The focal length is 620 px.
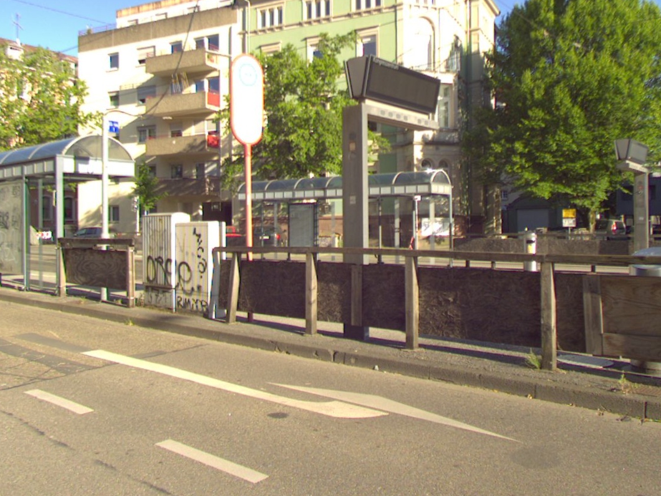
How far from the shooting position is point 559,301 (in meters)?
5.57

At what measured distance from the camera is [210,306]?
8701mm

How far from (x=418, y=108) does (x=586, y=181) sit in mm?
25706

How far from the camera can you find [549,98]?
30.2 meters

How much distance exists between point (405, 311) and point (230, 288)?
109 inches

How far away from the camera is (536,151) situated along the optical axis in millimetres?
29280

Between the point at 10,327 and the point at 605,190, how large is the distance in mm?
29886

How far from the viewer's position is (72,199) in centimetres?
6021

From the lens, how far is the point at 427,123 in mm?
8136

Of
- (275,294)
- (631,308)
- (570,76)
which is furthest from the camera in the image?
(570,76)

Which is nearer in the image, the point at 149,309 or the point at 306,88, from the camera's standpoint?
the point at 149,309

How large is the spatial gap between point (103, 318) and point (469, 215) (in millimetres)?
33590

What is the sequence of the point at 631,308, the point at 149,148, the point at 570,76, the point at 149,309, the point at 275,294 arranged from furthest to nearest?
the point at 149,148 → the point at 570,76 → the point at 149,309 → the point at 275,294 → the point at 631,308

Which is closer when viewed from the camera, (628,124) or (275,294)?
(275,294)

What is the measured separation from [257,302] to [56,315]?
3.93 meters

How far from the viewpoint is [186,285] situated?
29.6ft

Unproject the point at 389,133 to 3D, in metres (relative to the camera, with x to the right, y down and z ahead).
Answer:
(3.39, -6.47, 35.80)

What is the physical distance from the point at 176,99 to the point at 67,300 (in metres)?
32.0

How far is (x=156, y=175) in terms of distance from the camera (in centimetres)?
4341

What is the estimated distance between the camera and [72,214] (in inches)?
2374

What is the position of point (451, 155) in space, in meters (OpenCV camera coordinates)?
(6.81, -5.08, 34.92)

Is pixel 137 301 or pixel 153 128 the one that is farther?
pixel 153 128

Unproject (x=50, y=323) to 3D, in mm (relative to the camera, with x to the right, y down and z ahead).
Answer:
(-4224, 1105, 9325)
